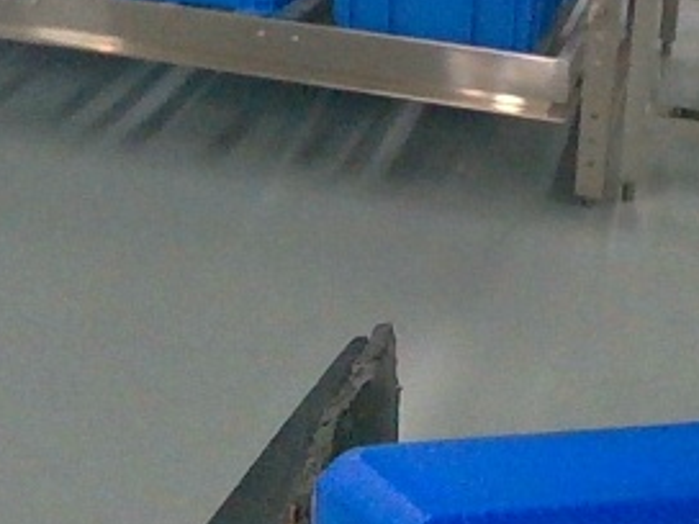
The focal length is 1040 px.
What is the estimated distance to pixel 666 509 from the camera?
6.1cm

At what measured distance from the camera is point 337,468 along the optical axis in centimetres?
6.9

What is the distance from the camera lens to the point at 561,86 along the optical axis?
5.030 feet

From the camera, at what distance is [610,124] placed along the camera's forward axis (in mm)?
1721

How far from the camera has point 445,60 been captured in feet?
5.18

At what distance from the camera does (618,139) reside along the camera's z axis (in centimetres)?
178.4

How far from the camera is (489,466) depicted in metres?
0.07

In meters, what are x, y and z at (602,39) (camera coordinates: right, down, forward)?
(0.399, -0.355, 1.601)

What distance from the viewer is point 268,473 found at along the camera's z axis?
83 millimetres

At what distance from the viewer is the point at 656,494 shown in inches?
2.42
